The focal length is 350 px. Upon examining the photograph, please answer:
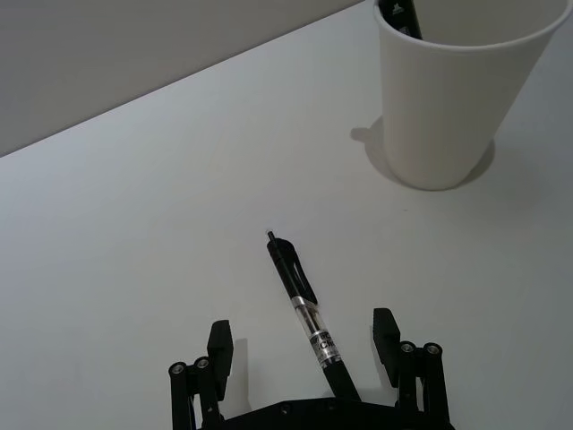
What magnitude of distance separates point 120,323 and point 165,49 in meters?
0.270

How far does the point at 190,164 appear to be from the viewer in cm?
28.7

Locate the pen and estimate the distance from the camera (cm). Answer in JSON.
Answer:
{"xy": [300, 300], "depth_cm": 19.4}

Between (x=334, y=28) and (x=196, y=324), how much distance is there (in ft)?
1.115

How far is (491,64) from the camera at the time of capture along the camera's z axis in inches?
6.03

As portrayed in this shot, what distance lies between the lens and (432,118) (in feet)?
0.611

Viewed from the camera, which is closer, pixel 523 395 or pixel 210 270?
pixel 523 395

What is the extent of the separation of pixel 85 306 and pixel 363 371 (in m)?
0.174

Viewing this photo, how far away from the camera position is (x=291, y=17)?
0.390m

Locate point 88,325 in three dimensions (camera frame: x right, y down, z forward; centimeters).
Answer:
(-12.3, 7.1, 21.4)

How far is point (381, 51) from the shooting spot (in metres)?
0.180

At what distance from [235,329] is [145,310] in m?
0.060

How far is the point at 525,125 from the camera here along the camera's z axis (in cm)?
26.1

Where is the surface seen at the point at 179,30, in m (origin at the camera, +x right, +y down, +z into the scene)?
(-0.108, -0.177, 0.345)

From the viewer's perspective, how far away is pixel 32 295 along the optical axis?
0.233 meters

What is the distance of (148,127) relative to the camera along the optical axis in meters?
0.327

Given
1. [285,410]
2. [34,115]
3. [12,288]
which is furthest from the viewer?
[34,115]

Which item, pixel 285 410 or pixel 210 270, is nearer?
pixel 285 410
